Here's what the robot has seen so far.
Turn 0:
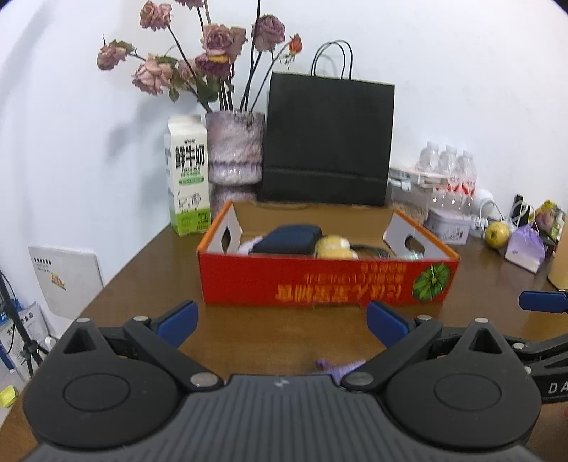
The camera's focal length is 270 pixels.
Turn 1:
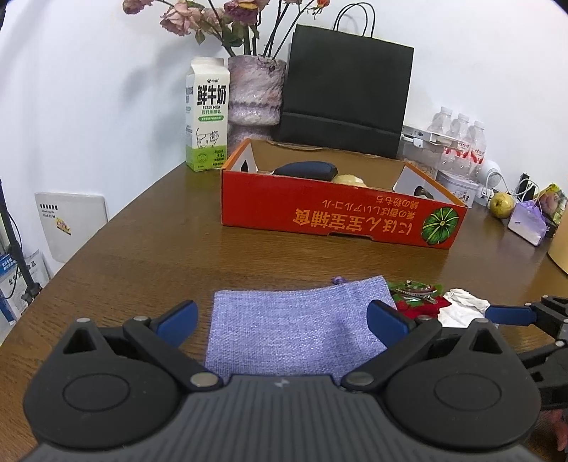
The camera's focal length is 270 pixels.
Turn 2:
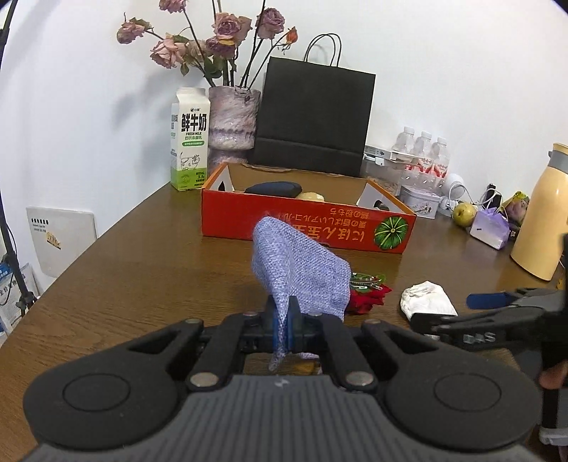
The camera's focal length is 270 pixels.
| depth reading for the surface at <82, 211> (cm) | 74.3 |
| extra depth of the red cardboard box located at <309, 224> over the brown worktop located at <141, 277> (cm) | 10.5 |
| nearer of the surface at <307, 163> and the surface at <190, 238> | surface at <190, 238> |
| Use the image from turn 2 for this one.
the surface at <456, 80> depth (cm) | 58.9 |
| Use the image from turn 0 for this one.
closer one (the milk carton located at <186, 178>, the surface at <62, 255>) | milk carton located at <186, 178> |
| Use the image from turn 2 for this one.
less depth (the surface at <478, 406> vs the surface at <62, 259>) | surface at <478, 406> |
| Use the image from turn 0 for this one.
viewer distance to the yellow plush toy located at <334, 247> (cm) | 34.4 |
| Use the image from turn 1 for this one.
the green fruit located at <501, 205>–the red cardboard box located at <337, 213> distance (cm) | 52.2 |
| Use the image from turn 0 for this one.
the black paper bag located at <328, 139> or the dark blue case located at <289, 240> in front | dark blue case |
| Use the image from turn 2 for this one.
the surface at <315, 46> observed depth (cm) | 57.3 |
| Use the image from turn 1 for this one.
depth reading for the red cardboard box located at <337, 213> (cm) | 30.8 |
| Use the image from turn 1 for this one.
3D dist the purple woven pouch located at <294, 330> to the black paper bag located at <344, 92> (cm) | 47.7 |
